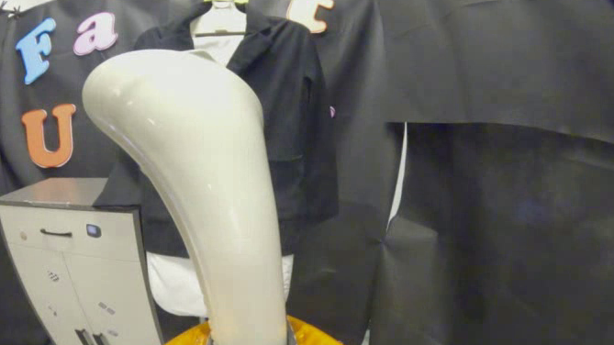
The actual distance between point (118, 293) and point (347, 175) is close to 89.1 centimetres.
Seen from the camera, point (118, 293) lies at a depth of 59.9 centimetres.
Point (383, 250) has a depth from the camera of 113.6 centimetres.
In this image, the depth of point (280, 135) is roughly 60.1 centimetres.
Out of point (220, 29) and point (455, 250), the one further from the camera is point (455, 250).
